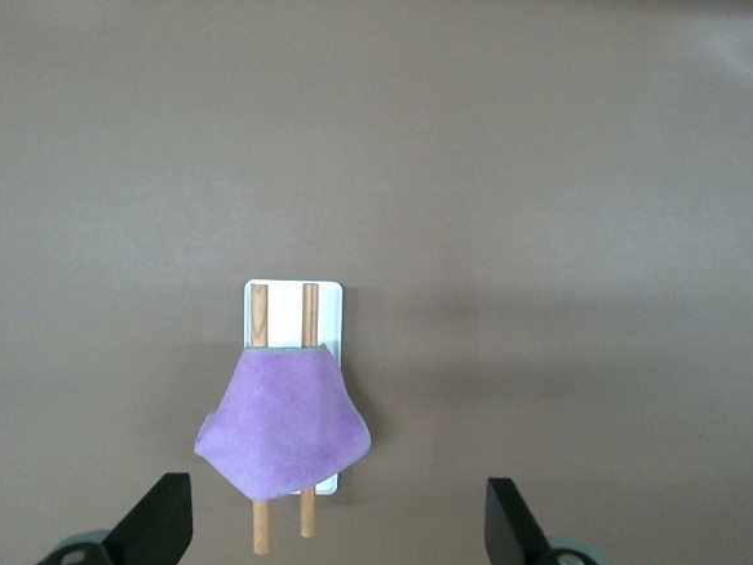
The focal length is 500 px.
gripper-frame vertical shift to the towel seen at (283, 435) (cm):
down by 6
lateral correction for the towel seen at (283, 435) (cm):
left by 7
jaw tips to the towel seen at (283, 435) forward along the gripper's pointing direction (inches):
10
